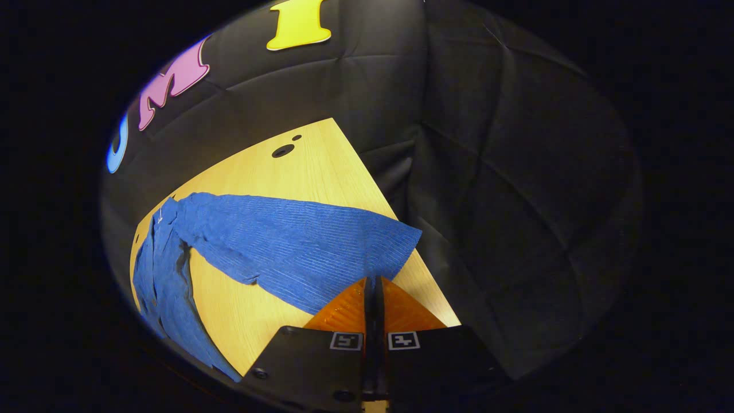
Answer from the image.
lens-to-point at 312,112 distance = 421mm.
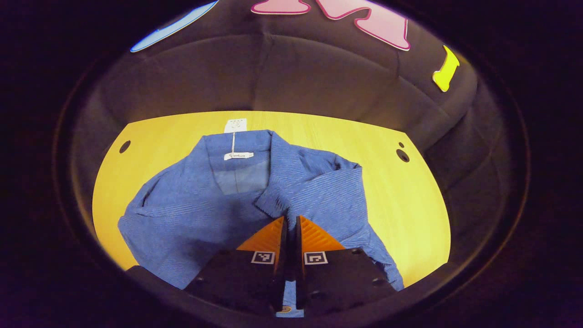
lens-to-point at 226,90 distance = 281mm.
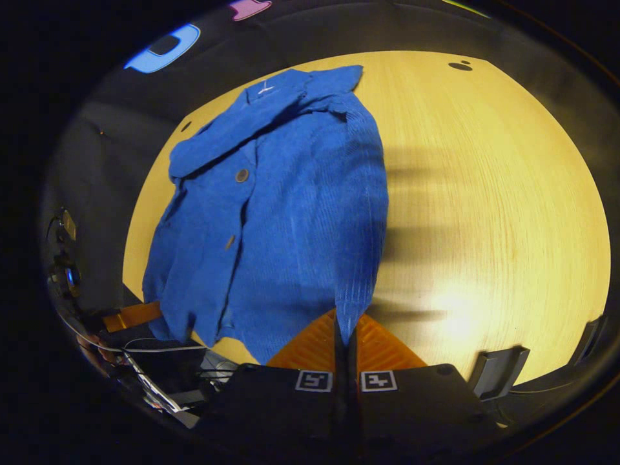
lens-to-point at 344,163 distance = 205mm.
